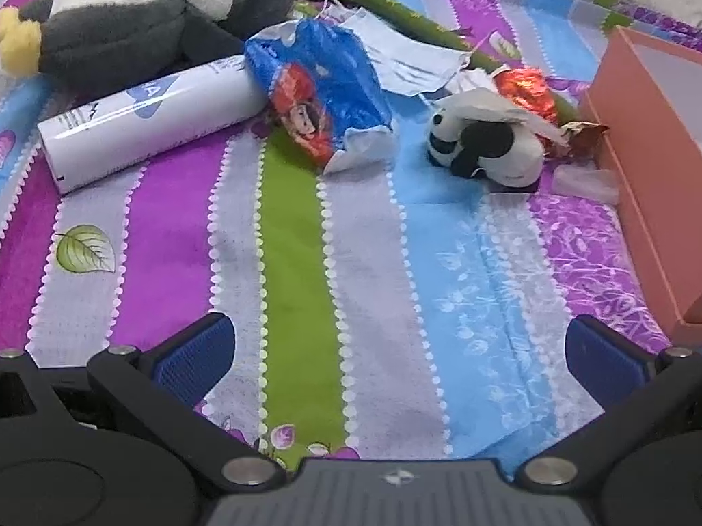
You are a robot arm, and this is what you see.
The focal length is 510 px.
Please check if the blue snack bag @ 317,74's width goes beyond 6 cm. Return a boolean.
True
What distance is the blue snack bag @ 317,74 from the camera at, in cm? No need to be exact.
43
